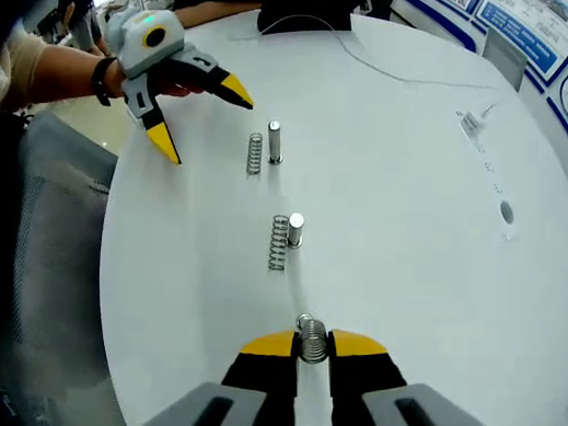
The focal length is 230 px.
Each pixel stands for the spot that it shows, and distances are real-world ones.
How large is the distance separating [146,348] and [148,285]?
7.0 centimetres

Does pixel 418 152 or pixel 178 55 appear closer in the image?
pixel 178 55

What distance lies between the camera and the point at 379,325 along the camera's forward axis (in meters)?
0.19

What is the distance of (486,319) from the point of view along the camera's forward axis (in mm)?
185

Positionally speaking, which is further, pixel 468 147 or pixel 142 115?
pixel 468 147

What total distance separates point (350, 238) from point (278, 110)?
199 millimetres

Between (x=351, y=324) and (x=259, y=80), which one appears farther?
(x=259, y=80)

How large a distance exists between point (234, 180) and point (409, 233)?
206 millimetres

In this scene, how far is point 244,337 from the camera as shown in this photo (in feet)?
0.63

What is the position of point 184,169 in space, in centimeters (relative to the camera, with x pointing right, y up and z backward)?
(-12.3, 5.4, -26.2)

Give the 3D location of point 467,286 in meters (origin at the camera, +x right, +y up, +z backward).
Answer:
(0.220, -0.089, -0.204)

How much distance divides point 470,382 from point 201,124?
1.616 ft

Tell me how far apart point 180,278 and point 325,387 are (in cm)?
17.8

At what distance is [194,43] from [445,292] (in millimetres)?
665

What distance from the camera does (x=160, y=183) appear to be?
25.5 cm

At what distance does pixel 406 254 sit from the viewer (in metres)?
0.22

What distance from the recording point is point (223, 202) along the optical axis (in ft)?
0.80

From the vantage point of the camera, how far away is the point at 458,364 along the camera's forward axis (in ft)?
0.55

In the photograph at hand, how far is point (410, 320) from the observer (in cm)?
19.4

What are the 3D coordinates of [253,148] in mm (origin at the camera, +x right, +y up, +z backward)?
(-38, 77, -267)

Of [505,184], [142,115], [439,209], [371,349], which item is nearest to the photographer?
[371,349]

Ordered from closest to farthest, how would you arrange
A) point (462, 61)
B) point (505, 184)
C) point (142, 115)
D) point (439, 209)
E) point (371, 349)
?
point (371, 349)
point (142, 115)
point (439, 209)
point (505, 184)
point (462, 61)

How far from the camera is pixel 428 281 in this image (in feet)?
0.69
